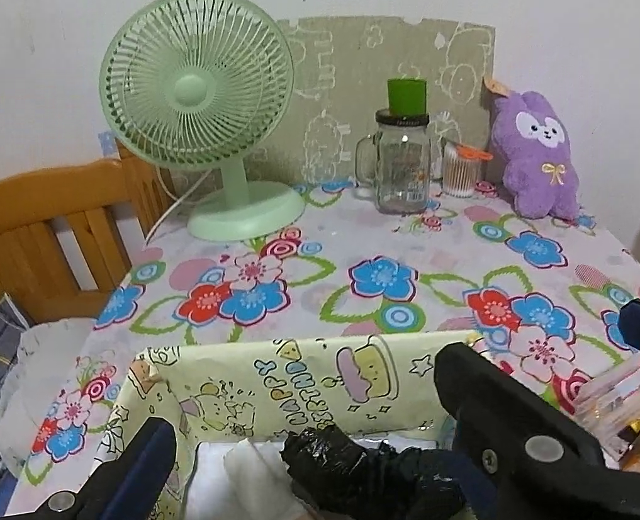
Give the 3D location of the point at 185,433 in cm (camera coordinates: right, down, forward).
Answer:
(-8.6, 10.8, 21.8)

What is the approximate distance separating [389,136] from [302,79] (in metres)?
0.19

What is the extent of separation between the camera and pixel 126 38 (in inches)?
12.94

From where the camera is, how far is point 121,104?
1.218 ft

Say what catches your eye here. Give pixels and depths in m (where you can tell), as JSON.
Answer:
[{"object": "black sock roll", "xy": [370, 482], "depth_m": 0.184}, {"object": "cotton-swab pot", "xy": [462, 170], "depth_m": 0.564}, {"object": "white-and-beige sock roll", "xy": [282, 507], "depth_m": 0.187}, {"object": "green fan", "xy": [207, 130], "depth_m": 0.392}, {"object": "glass mug jar", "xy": [402, 167]}, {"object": "yellow cartoon-print box", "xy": [358, 375], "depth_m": 0.205}]

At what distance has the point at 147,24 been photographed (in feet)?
1.06

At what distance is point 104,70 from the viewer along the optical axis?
34.5 centimetres

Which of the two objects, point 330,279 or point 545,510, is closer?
point 545,510

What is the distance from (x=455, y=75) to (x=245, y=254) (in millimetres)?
442

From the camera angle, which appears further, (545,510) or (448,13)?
(448,13)

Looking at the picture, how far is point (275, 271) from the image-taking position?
0.44m

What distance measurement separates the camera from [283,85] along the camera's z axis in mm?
400

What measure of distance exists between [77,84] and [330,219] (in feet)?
1.68

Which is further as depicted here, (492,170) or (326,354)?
(492,170)

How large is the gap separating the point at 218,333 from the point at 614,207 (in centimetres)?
82.0

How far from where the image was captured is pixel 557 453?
5.2cm

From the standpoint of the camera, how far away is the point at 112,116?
1.244ft

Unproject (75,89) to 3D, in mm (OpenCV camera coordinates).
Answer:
(-424, -322, 543)
